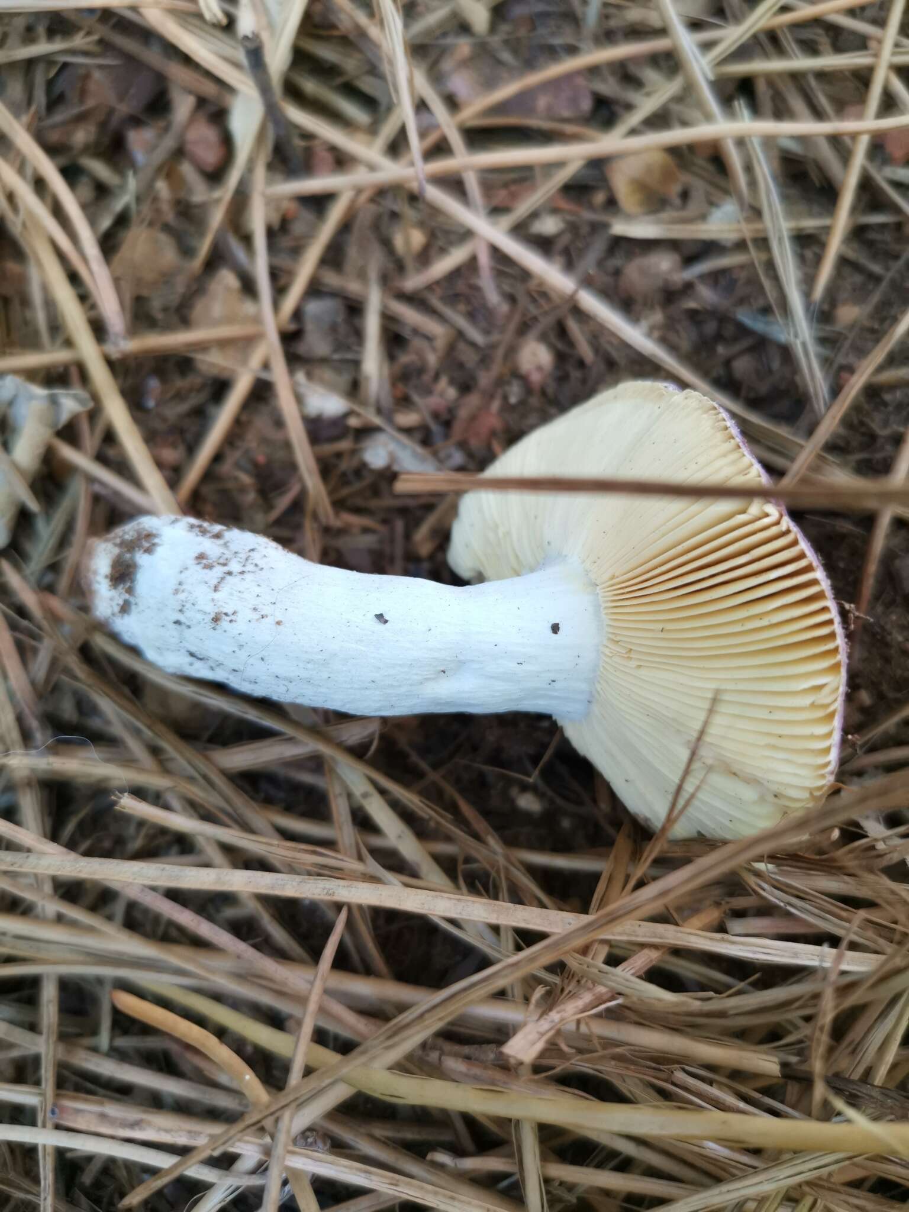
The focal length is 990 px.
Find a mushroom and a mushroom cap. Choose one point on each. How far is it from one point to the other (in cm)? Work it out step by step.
Mushroom: pixel (547, 619), depth: about 10.6 cm
Mushroom cap: pixel (677, 612), depth: about 9.6 cm
Offset in the image plane: about 1.2 cm
Depth offset = 10.6 - 9.6 = 1.0 cm
Straight-line distance = sqrt(offset in the image plane^2 + depth offset^2) = sqrt(1.2^2 + 1.0^2) = 1.6 cm
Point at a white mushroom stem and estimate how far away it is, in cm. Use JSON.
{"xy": [347, 627], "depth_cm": 10.7}
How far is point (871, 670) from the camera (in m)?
0.121
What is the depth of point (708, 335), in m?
0.131
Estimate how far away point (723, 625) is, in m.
0.093
